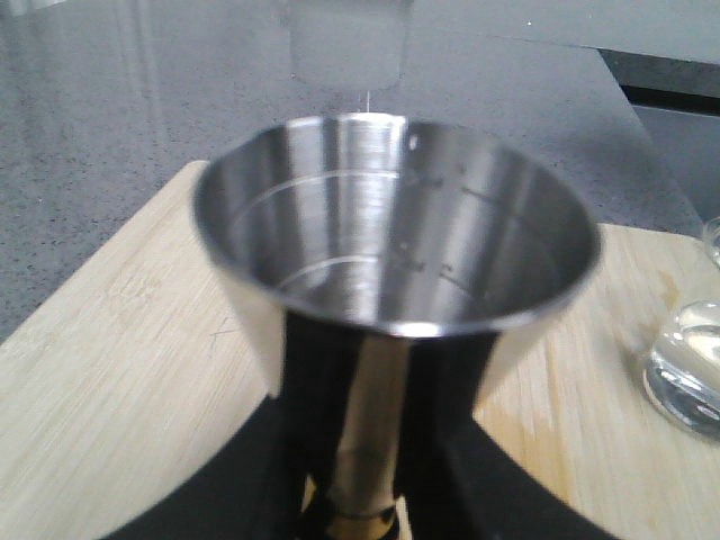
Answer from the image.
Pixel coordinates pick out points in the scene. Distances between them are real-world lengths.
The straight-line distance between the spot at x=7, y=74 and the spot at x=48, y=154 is 0.159 m.
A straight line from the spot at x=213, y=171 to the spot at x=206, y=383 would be 0.132 m long.
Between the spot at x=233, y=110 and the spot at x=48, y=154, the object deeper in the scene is the spot at x=233, y=110.
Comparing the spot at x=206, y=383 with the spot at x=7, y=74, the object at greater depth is the spot at x=7, y=74.
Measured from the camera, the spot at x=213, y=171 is 0.070 m away.
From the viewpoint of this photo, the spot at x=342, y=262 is 0.094 m away.
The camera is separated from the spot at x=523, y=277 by 0.078 m.
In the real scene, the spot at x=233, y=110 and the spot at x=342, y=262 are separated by 0.363 m, point to point.
